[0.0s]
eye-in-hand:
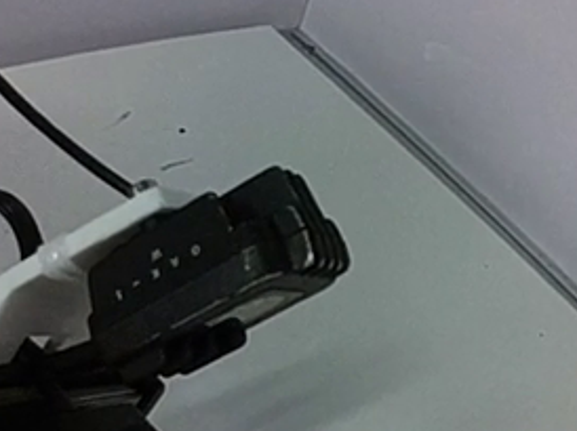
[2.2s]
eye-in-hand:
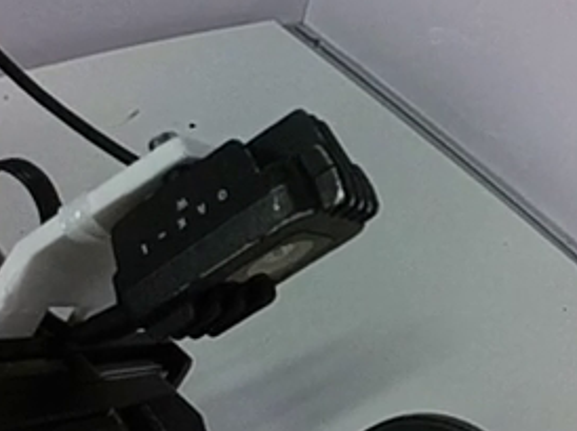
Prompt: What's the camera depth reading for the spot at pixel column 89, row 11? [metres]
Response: It's roughly 0.575 metres from the lens.

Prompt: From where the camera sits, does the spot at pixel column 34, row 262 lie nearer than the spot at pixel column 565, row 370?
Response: Yes

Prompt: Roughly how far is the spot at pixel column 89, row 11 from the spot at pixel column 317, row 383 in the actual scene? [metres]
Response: About 0.374 metres, straight-line.

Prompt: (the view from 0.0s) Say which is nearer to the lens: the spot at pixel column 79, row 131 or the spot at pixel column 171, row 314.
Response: The spot at pixel column 171, row 314 is closer to the camera.

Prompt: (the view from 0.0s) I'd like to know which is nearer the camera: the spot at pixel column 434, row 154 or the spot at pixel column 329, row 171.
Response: Going with the spot at pixel column 329, row 171.

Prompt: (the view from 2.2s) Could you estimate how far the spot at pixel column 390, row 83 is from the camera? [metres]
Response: 0.662 metres.

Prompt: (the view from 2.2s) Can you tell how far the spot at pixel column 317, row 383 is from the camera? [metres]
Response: Roughly 0.372 metres from the viewpoint.

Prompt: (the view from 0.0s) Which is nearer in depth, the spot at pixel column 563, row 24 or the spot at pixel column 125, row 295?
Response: Going with the spot at pixel column 125, row 295.

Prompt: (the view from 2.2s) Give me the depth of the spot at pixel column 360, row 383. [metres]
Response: 0.378 metres or so.

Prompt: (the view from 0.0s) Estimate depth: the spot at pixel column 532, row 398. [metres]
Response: Approximately 0.412 metres.

